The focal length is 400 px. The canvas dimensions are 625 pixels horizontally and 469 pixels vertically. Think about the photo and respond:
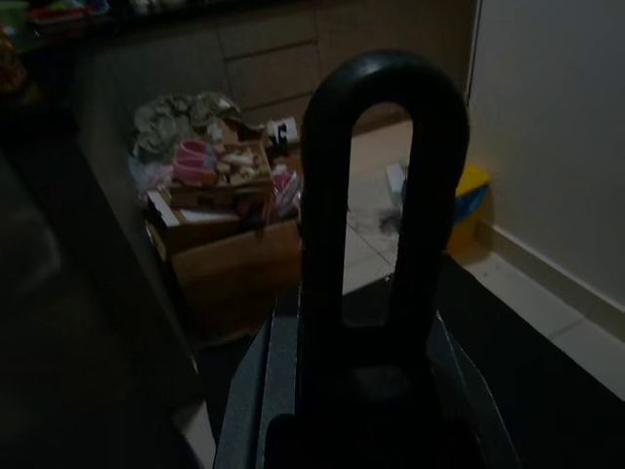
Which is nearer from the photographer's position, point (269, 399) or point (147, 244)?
point (269, 399)

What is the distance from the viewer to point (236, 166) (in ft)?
3.79

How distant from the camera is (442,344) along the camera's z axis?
0.262ft

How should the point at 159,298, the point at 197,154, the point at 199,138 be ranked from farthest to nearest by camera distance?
the point at 199,138
the point at 197,154
the point at 159,298

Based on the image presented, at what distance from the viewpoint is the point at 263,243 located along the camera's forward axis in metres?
1.05

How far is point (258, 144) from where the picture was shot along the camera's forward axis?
1293mm

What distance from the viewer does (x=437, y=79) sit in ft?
0.21

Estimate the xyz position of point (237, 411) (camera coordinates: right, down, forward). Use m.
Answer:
(-0.013, 0.030, 0.067)

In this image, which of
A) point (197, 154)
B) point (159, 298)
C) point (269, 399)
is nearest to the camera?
point (269, 399)

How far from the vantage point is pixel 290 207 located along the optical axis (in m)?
1.14

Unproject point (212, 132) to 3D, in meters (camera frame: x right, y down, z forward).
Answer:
(-0.381, -0.373, 1.483)

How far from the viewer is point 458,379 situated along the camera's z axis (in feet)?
0.24

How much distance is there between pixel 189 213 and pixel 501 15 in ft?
3.09

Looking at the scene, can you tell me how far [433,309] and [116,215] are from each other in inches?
29.45

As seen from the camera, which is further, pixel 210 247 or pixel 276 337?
pixel 210 247

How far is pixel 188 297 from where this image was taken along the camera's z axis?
1041mm

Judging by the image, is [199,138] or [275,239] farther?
[199,138]

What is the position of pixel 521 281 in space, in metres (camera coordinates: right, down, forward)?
(0.629, 0.149, 1.209)

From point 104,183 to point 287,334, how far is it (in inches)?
29.07

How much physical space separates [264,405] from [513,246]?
4.335 ft

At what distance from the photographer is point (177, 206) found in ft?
3.45

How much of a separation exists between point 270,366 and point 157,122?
155.7 cm

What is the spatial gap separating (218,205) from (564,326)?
3.248 ft
